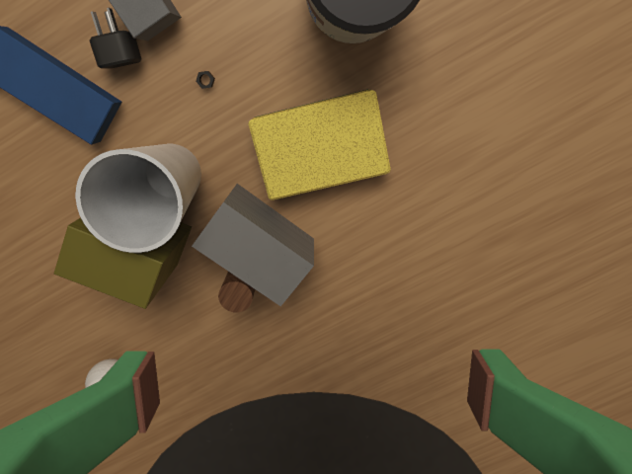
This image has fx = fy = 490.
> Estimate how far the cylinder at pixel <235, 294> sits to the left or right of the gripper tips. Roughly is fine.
62 mm left
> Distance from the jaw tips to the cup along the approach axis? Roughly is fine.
245 mm
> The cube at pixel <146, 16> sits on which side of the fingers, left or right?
Left
